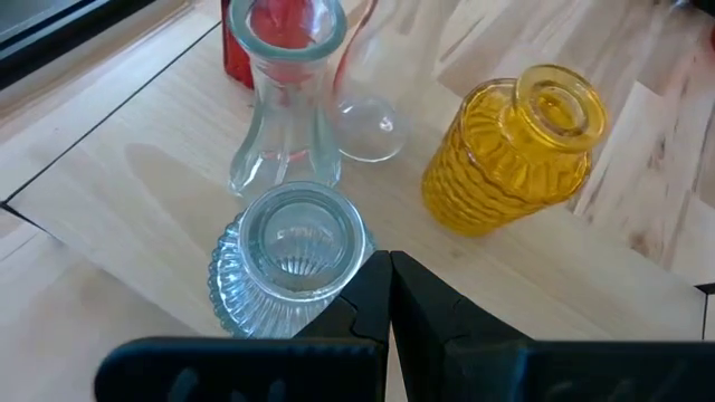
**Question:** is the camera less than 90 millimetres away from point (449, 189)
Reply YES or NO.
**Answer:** NO

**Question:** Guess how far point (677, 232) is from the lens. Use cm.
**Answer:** roughly 32.8 centimetres

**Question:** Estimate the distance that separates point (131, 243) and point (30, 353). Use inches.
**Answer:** roughly 3.6 inches

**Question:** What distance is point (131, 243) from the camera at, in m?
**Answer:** roughly 0.197 metres

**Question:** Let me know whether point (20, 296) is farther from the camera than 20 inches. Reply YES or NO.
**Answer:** NO

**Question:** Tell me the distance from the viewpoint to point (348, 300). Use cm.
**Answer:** roughly 7.1 centimetres

